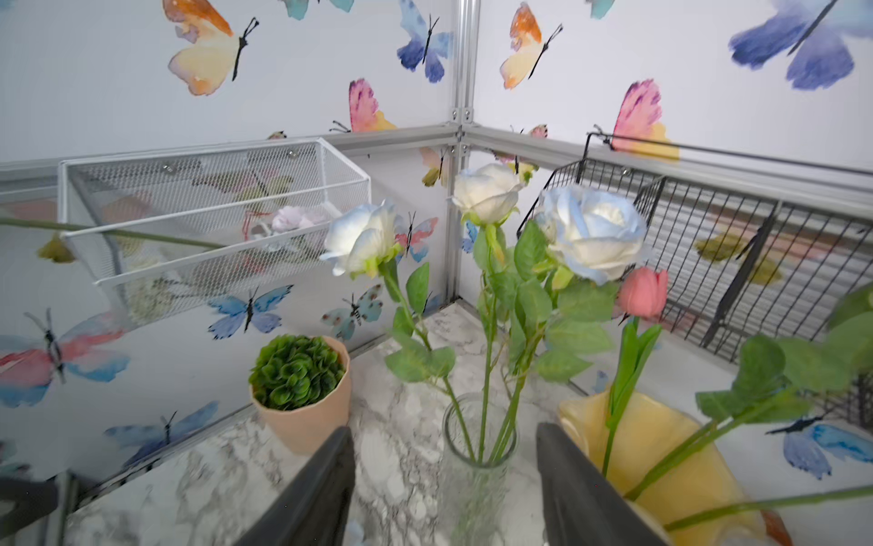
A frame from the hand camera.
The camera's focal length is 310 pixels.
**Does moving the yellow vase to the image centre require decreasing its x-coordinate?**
yes

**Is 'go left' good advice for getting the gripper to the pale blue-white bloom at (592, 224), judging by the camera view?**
no

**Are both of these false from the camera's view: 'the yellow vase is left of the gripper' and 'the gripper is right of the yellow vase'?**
yes

